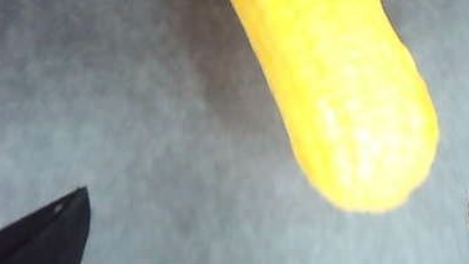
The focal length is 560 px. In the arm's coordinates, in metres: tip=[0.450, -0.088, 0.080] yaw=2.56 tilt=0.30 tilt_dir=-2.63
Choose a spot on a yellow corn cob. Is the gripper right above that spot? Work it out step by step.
Yellow corn cob: at (304, 3)
Where the gripper would land: (254, 146)
Gap right in the picture: about 0.011 m
Gap up in the picture: about 0.048 m
Picture right, in the arm's axes = (cos(yaw), sin(yaw)) = (cos(2.56), sin(2.56)) = (-0.836, 0.549)
Picture up, in the arm's axes = (-sin(yaw), cos(yaw)) = (-0.549, -0.836)
Move = gap right * picture right + gap up * picture up = 0.011 * (-0.836, 0.549) + 0.048 * (-0.549, -0.836) = (-0.036, -0.034) m
Goal = tip + move = (0.450, -0.088) + (-0.036, -0.034) = (0.414, -0.122) m
Length of the move = sqrt((-0.036)^2 + (-0.034)^2) = 0.050 m
Lined up (within 0.02 m)? 0.050 >= 0.02, so no
